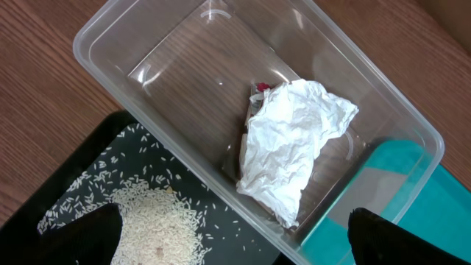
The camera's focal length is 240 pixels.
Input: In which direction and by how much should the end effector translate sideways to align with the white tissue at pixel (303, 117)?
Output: 3.1 in to the right
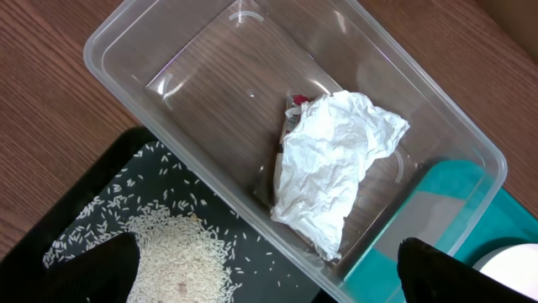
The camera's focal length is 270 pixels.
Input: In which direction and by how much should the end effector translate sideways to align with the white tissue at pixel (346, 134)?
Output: 3.1 in to the right
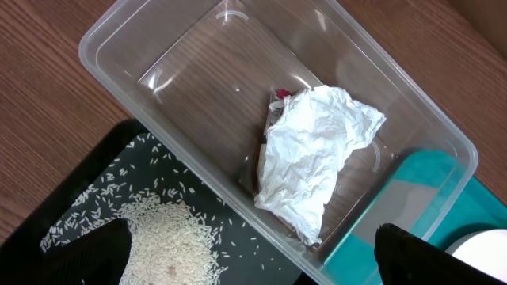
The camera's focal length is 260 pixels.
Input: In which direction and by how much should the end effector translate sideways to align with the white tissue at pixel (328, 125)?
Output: 3.1 in to the right
